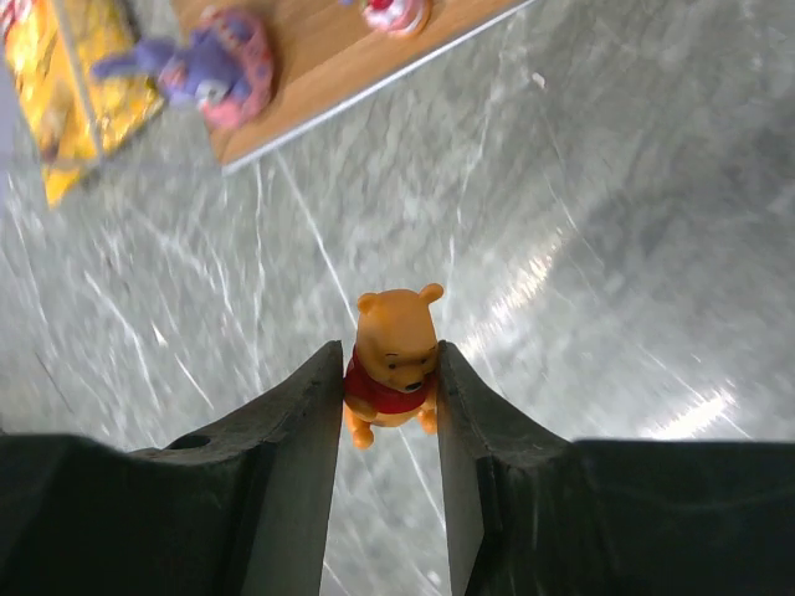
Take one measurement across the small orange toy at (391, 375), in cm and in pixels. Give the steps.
True size ≈ 3.9 cm
Edge pixels: (389, 426), (395, 290)
Size in pixels = √((395 - 389)² + (426 - 290)²) = 136 px
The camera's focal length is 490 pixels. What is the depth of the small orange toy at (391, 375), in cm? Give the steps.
Distance from the camera = focal length · true size / size in pixels = 490 · 3.9 / 136 = 14.1 cm
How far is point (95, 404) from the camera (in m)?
0.516
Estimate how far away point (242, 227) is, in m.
0.337
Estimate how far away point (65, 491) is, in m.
0.031
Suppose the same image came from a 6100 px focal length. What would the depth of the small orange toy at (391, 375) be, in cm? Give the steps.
Distance from the camera = focal length · true size / size in pixels = 6100 · 3.9 / 136 = 174.9 cm
